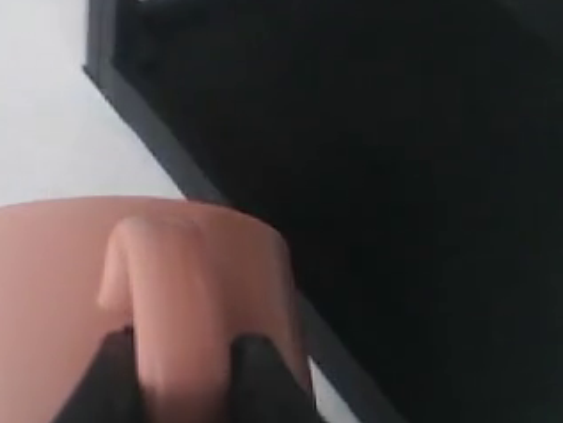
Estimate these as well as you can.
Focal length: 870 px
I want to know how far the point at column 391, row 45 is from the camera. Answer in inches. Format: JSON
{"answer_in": 15.1}

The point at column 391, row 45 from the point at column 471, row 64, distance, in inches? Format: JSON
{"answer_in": 1.4}

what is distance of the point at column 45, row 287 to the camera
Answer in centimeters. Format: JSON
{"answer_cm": 13.0}

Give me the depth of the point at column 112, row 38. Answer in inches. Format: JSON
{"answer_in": 13.2}

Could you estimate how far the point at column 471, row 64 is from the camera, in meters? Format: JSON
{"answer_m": 0.388}

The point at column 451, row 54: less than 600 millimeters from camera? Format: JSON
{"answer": true}

